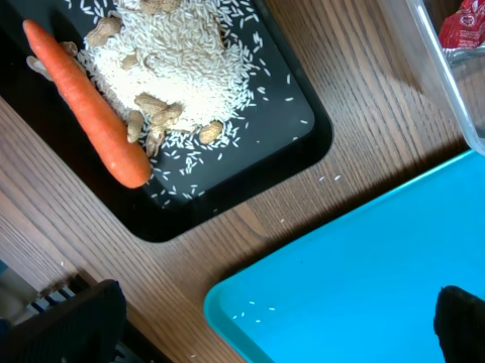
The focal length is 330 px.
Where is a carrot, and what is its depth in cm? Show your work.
Pixel: (123, 156)
Endpoints: (72, 111), (98, 92)
Span in pixels = sqrt((98 - 72)^2 + (111 - 92)^2) = 32 px
True span: about 2.3 cm
Distance from the camera = focal length * true span / span in pixels = 330 * 2.3 / 32 = 23.7 cm
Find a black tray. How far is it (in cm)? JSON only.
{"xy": [283, 144], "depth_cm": 27.8}
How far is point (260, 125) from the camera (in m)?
0.27
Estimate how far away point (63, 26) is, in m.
0.24
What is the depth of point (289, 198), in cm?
30.3
